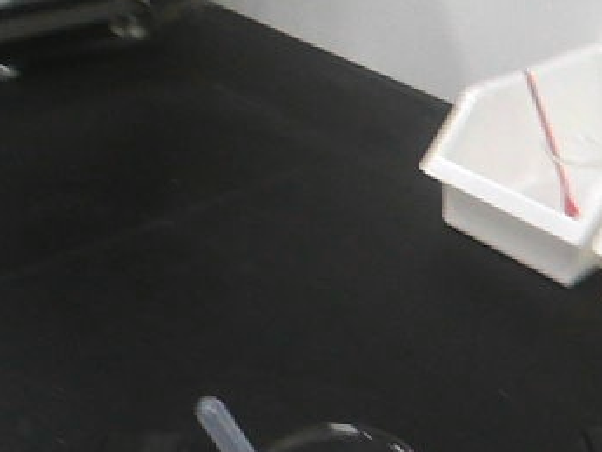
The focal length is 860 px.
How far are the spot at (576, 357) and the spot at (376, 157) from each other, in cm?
Just about 33.0 centimeters.
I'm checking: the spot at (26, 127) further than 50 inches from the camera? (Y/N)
N
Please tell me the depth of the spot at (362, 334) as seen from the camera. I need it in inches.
The spot at (362, 334) sits about 23.6 inches away.
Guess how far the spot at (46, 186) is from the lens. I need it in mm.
It's about 782 millimeters away.
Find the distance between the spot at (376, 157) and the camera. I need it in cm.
Depth: 84.1 centimeters.
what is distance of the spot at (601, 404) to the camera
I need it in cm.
It's roughly 53.7 centimeters from the lens.
